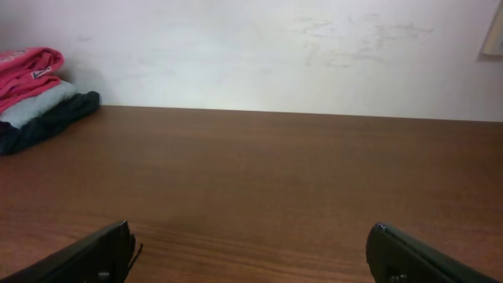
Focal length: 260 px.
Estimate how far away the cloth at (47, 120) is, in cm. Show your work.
True size ≈ 4.9 cm
Edge pixels: (44, 113), (54, 134)
Size in the image = sqrt((54 - 44)^2 + (134 - 113)^2) = 23 px
Depth = focal length * true size / size in the image = 260 * 4.9 / 23 = 55.4 cm
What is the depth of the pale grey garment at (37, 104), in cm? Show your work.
True size ≈ 3.8 cm
Edge pixels: (33, 97), (43, 113)
Size in the image = sqrt((43 - 33)^2 + (113 - 97)^2) = 19 px
Depth = focal length * true size / size in the image = 260 * 3.8 / 19 = 52.0 cm
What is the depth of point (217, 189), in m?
0.38
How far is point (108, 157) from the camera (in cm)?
46.4
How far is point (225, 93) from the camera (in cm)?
62.4
